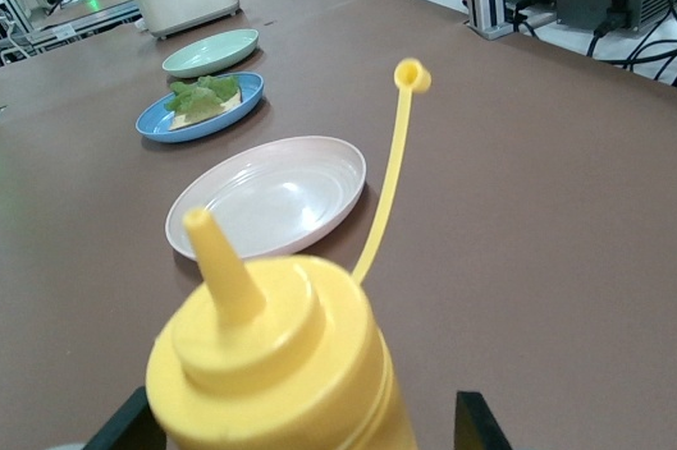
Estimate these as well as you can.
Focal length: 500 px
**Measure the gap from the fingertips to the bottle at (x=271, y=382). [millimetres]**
62 mm

